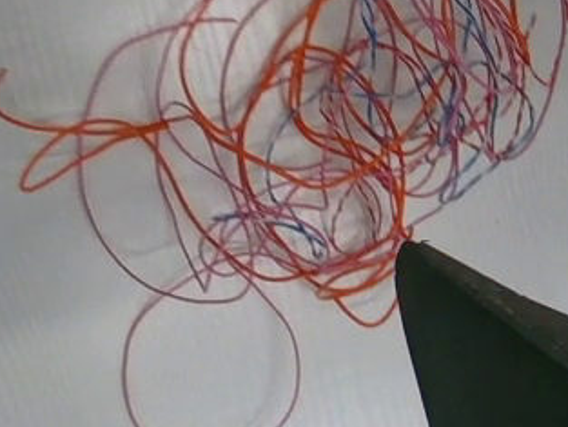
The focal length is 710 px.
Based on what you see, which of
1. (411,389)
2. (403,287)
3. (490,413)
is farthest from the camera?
(411,389)

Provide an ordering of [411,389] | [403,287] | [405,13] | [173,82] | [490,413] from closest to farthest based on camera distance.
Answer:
[490,413] → [403,287] → [173,82] → [405,13] → [411,389]

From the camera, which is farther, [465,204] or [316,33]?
[465,204]

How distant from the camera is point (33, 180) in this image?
0.266m

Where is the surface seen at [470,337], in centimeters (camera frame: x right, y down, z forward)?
(2.8, 1.9, 11.6)

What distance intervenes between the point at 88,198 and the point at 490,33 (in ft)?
0.596

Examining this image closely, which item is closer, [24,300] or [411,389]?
[24,300]

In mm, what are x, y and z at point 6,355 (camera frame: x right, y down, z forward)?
(-115, 59, 279)

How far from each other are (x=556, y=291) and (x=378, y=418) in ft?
0.335

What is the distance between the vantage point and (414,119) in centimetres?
30.7

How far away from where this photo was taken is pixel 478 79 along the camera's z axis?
0.311 meters

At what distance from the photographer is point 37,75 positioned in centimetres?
25.6

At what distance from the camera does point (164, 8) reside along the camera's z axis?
0.868 feet

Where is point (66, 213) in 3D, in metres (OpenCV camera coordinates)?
(-0.088, 0.001, 0.272)

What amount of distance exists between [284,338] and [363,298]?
40 mm

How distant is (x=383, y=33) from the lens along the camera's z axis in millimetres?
293

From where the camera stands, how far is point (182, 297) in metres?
0.296

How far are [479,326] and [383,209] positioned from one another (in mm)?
203

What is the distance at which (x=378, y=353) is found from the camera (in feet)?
1.086

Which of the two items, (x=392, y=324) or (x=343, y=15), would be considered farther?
(x=392, y=324)

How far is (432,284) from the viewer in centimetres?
13.4

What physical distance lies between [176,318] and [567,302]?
0.186 metres
